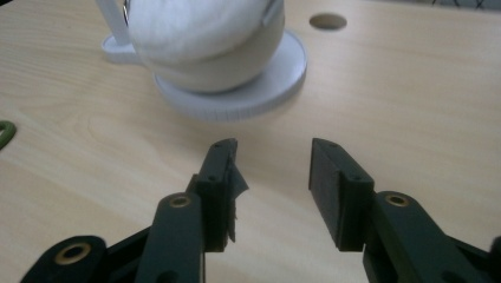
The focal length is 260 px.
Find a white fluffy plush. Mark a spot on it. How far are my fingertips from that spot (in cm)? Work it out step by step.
Where the fingertips would meet: at (270, 161), depth ≈ 11.2 cm
White fluffy plush: at (183, 31), depth ≈ 16.2 cm
Forward = object depth − fingertip depth = 16.2 − 11.2 = 5.0 cm
Right of the fingertips ≈ -5.1 cm
Down from the fingertips ≈ -7.9 cm
Distance = √(forward² + right² + down²) = √(5.0² + (-5.1)² + (-7.9)²) = 10.6 cm
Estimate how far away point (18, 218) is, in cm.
19.4
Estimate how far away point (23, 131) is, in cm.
25.2
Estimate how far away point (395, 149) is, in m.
0.206
